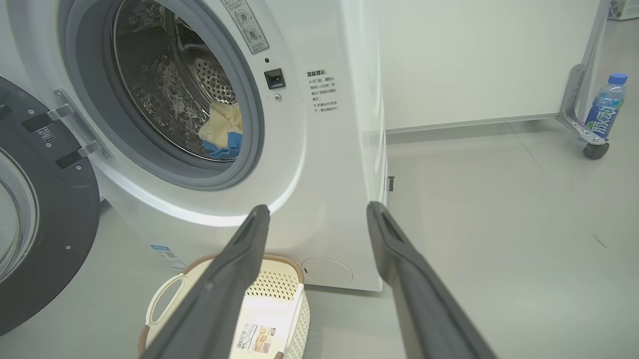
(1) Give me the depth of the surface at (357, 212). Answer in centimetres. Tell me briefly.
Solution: 38 centimetres or so.
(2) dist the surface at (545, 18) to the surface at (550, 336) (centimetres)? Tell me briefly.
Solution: Roughly 83 centimetres.
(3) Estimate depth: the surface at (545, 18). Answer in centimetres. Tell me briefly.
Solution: Looks like 67 centimetres.
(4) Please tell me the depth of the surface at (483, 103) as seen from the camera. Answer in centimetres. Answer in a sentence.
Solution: That's 85 centimetres.
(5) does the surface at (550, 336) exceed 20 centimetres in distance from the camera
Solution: Yep.
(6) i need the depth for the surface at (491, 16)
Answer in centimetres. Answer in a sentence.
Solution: That's 70 centimetres.
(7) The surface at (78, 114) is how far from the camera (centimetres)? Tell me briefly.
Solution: Roughly 42 centimetres.
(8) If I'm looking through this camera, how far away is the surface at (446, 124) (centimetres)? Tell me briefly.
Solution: Depth: 93 centimetres.
